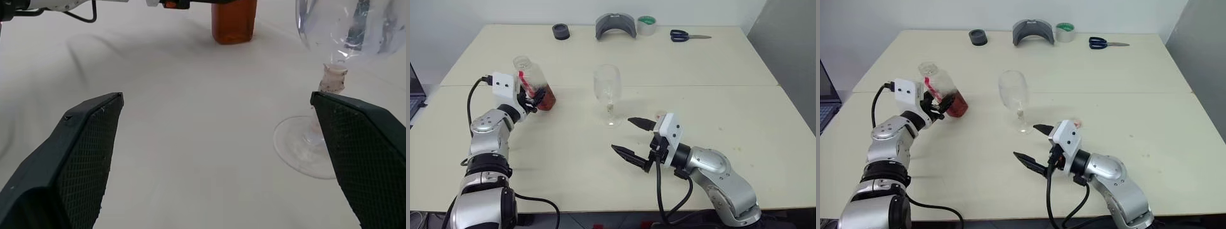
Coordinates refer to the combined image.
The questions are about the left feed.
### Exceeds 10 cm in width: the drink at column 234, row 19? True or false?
False

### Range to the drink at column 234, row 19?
36.9 cm

